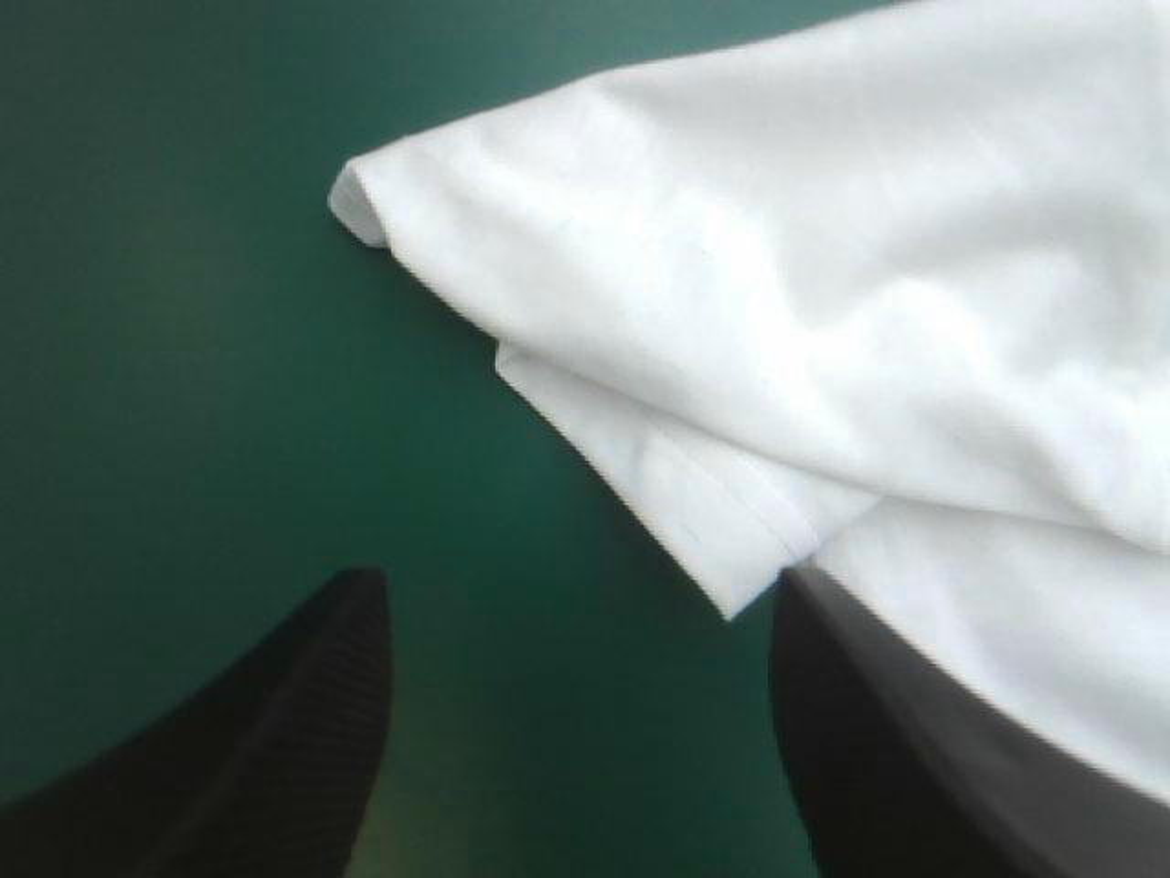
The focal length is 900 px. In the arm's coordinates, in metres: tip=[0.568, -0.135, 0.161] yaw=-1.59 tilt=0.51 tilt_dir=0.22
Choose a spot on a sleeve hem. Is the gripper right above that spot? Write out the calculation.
Sleeve hem: at (732, 529)
Where the gripper would land: (631, 586)
Gap right in the image: about 0.021 m
Gap up in the image: about 0.012 m
Image right, in the arm's axes = (cos(yaw), sin(yaw)) = (cos(-1.59), sin(-1.59)) = (-0.019, -1.000)
Image up, in the arm's axes = (-sin(yaw), cos(yaw)) = (1.000, -0.019)
Move = gap right * image right + gap up * image up = 0.021 * (-0.019, -1.000) + 0.012 * (1.000, -0.019) = (0.012, -0.021) m
Target = tip + move = (0.568, -0.135) + (0.012, -0.021) = (0.580, -0.156) m
Distance to move = sqrt(0.012^2 + (-0.021)^2) = 0.024 m
Lined up (within 0.02 m)? 0.024 >= 0.02, so no
